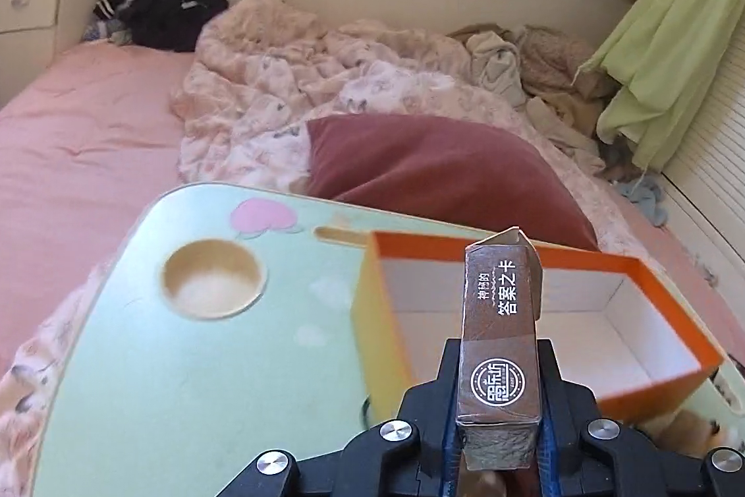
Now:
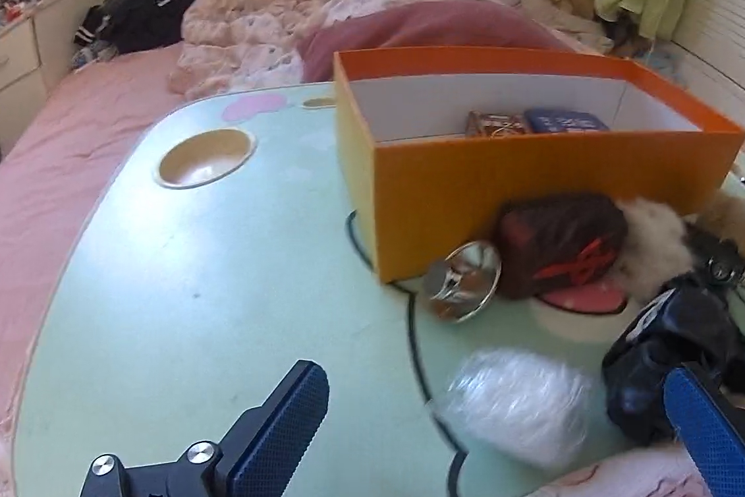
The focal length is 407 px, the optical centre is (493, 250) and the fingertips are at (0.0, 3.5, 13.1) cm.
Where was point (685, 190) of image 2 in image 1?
[656, 410]
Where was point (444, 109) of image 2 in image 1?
[463, 296]
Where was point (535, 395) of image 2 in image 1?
out of view
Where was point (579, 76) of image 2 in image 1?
[587, 270]
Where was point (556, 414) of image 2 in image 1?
out of view
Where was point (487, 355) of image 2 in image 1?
out of view
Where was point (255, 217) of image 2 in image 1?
[266, 385]
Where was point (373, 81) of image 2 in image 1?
[403, 263]
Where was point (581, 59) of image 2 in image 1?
[593, 255]
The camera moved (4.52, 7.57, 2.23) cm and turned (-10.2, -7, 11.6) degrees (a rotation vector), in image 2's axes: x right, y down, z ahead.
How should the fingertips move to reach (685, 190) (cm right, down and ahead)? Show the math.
Match in image 1: (656, 410)
Lens distortion: too large to triangulate
Depth ~ 22.9 cm
Right of the camera ~ 11.9 cm
Down from the camera ~ -3.7 cm
Offset = (right, down, depth) - fingertips = (11.9, -3.7, 22.9) - (0.0, 3.5, 13.1) = (11.9, -7.2, 9.8) cm
Between the fingers? no
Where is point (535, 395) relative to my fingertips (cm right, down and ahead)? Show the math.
Match in image 1: out of view, so can't triangulate
Depth ~ 11.4 cm
Right of the camera ~ 1.2 cm
Down from the camera ~ 4.3 cm
Offset = (right, down, depth) - fingertips = (1.2, 4.3, 11.4) - (0.0, 3.5, 13.1) = (1.2, 0.8, -1.7) cm
Between the fingers? yes
